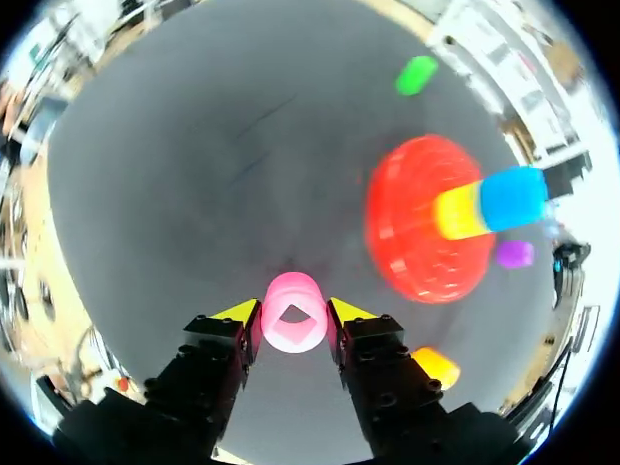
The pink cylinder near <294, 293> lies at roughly 10.7 cm from the camera.
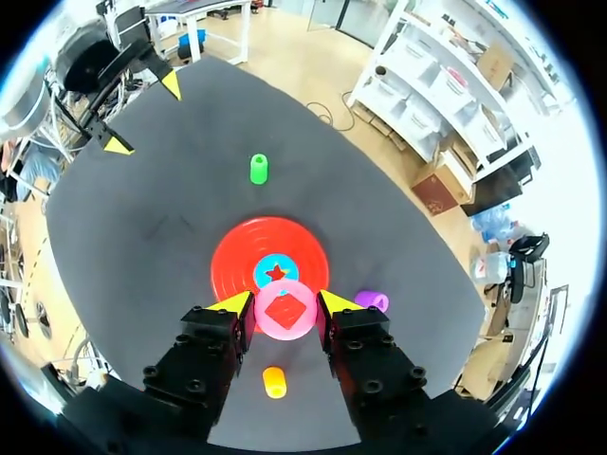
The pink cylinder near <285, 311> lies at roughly 10.0 cm from the camera.
